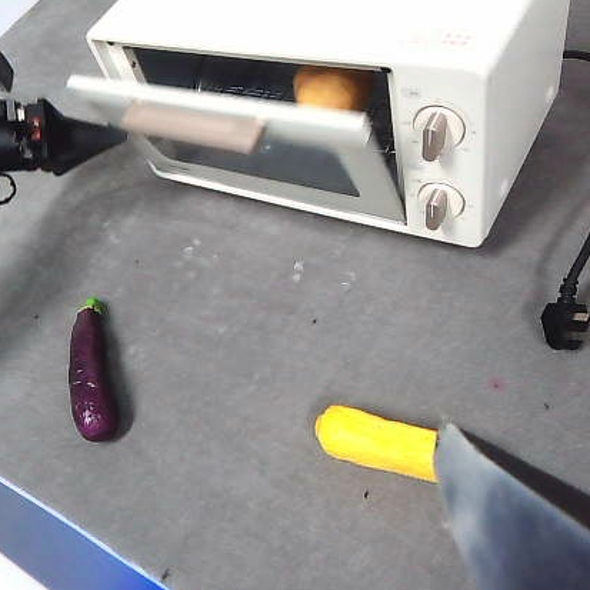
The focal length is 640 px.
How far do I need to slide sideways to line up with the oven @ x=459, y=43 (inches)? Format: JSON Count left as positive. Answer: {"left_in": -6.4}
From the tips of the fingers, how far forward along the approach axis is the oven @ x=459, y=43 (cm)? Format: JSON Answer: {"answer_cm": 34.3}
